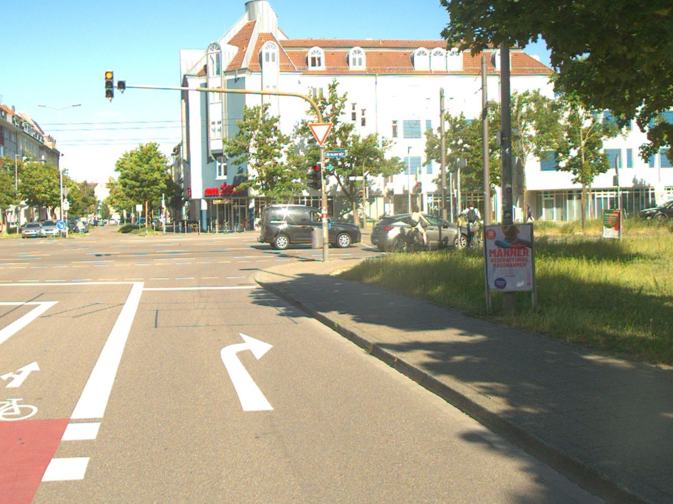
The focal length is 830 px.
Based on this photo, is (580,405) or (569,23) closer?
(580,405)

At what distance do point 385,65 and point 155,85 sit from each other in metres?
55.0

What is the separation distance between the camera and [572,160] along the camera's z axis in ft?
224

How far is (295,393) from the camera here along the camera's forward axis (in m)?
7.59

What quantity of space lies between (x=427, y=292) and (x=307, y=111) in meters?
58.8

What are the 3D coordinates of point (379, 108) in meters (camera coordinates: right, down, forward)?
(4.03, -12.93, 78.83)

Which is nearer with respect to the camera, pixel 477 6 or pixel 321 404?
pixel 321 404

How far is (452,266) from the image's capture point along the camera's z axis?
15.9 meters

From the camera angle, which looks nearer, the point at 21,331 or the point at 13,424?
the point at 13,424

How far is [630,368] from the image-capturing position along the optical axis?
7593 millimetres

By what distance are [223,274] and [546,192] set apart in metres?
61.6

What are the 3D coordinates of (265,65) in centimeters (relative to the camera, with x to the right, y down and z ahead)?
(-645, -1613, 7478)

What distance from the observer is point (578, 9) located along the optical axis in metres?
8.00

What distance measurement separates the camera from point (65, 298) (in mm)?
16921

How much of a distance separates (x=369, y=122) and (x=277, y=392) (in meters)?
72.3

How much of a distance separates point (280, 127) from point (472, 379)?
69330mm

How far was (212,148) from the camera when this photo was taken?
75.3 metres

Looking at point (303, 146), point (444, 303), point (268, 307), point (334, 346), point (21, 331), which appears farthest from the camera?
point (303, 146)

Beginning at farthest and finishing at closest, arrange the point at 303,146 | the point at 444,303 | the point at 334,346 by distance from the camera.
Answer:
the point at 303,146
the point at 444,303
the point at 334,346

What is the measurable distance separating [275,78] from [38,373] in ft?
225

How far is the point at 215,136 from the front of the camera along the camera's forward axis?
75.1 metres

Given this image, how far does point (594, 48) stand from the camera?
821 centimetres

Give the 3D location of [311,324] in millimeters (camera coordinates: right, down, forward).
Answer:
(-368, 1031, 12404)
